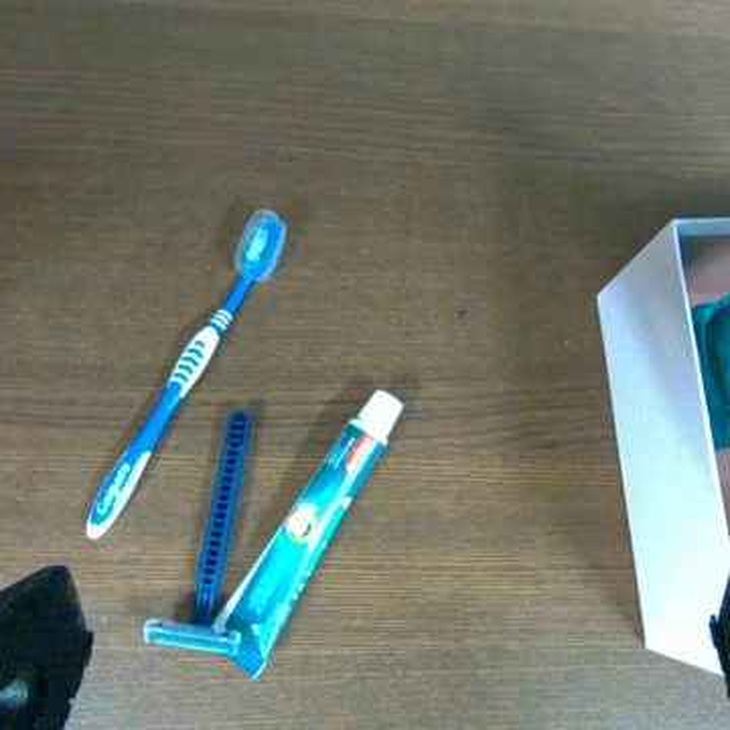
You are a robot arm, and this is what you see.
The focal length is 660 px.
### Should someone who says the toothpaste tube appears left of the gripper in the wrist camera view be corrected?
No.

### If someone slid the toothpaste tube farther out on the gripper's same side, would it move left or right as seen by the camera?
Left.

